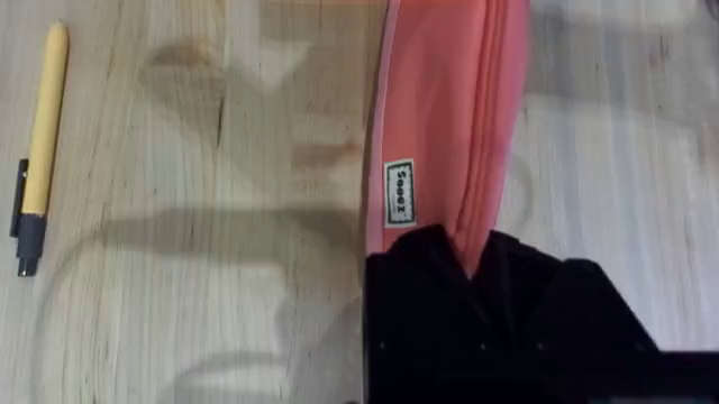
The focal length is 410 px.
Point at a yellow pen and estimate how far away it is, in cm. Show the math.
Pixel: (41, 146)
Edges: (22, 276), (56, 23)
Size in the image = √((56 - 22)² + (276 - 23)²) = 255 px
True size ≈ 14.6 cm
Distance from the camera = focal length × true size / size in the image = 410 × 14.6 / 255 = 23.5 cm
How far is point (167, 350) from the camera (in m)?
0.231
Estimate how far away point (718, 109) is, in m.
0.331
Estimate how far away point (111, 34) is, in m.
0.249
